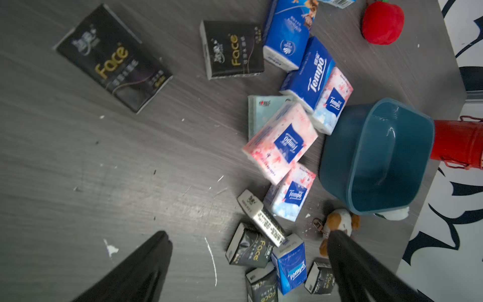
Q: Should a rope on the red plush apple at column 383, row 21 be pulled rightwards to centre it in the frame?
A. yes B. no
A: B
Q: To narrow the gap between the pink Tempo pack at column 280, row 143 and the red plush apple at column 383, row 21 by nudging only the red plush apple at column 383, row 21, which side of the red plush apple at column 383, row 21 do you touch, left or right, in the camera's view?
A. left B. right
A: B
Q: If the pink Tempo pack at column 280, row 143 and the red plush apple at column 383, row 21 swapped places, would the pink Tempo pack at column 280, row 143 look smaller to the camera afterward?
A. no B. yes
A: B
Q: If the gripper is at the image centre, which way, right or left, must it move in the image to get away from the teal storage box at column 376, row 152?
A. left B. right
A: A
